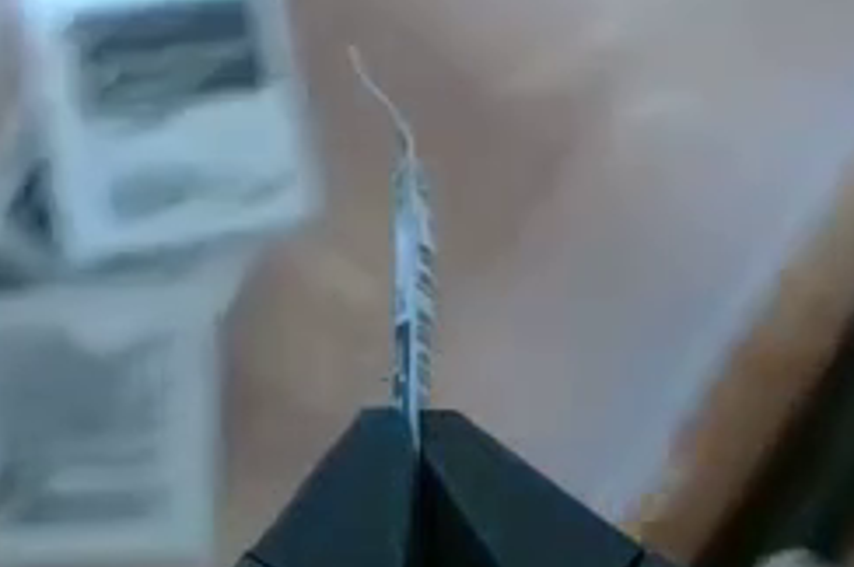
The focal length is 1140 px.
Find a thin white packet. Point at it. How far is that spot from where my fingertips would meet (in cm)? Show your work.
Where the fingertips would meet: at (437, 468), depth ≈ 10.9 cm
Thin white packet: at (89, 365), depth ≈ 21.9 cm
Ahead = object depth - fingertip depth = 21.9 - 10.9 = 11.0 cm
Right of the fingertips ≈ -5.6 cm
Down from the fingertips ≈ -0.1 cm
Straight-line distance = √(ahead² + right² + down²) = √(11.0² + (-5.6)² + (-0.1)²) = 12.3 cm
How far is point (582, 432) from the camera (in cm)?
25.2
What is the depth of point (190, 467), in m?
0.225
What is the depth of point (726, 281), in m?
0.260
